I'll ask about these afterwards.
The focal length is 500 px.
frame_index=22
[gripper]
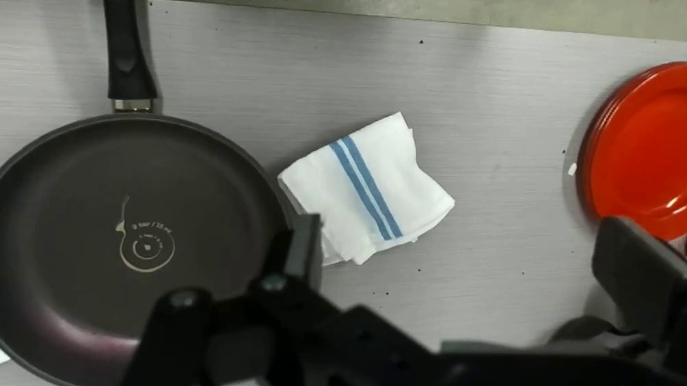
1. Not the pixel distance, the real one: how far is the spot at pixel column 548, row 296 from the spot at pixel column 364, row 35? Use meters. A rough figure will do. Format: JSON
{"value_m": 0.45}
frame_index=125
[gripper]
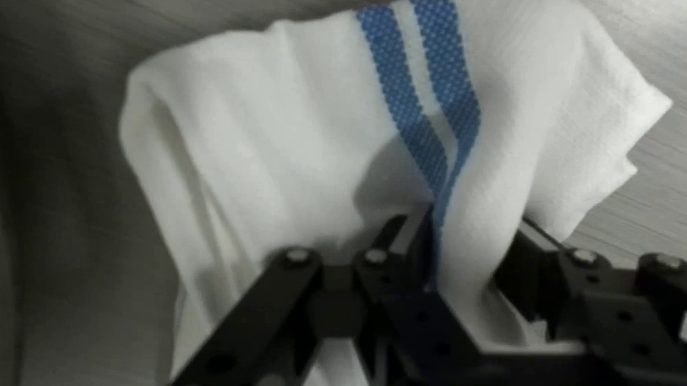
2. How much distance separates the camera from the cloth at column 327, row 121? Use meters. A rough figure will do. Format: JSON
{"value_m": 0.14}
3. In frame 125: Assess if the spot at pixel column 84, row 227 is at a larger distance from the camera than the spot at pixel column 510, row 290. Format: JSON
{"value": true}
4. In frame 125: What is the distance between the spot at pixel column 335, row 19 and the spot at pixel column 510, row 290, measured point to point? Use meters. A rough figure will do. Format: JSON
{"value_m": 0.08}
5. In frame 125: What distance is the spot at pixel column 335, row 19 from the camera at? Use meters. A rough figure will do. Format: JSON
{"value_m": 0.13}
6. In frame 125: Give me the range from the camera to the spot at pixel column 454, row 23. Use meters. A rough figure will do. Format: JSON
{"value_m": 0.13}
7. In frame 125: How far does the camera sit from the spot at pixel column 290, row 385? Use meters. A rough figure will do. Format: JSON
{"value_m": 0.09}
